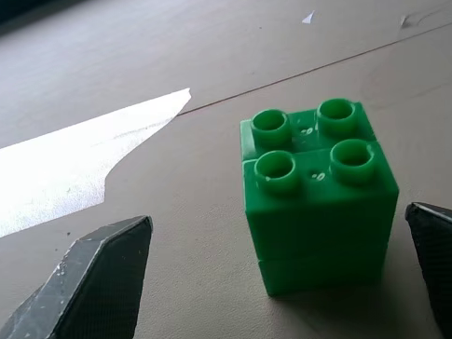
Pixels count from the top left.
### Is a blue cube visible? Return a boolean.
False

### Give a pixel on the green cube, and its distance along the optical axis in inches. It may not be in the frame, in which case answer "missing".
(x=317, y=196), 3.1 in

